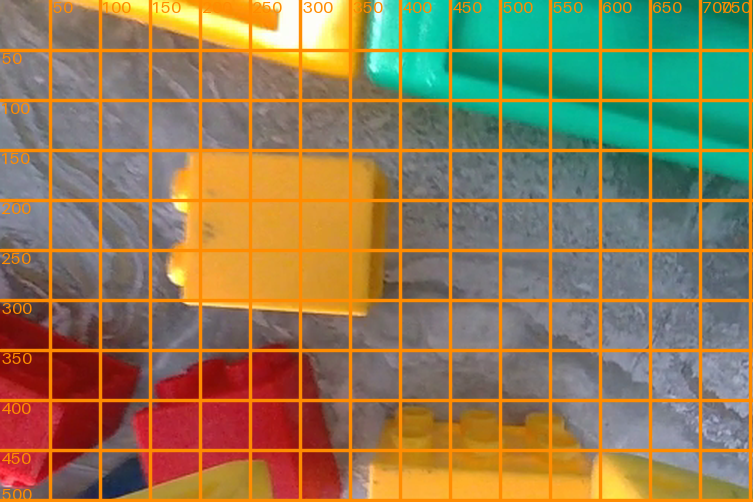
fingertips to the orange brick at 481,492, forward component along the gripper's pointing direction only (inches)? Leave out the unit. 0.8
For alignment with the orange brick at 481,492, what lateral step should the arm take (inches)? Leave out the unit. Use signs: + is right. 0.4
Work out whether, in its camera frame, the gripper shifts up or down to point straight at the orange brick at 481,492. down
